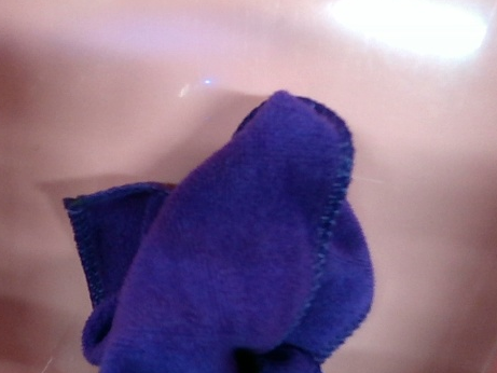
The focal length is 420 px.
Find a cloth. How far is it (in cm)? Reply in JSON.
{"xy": [246, 257], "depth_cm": 11.3}
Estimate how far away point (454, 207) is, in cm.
14.9
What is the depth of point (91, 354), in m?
0.133
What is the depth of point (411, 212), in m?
0.150
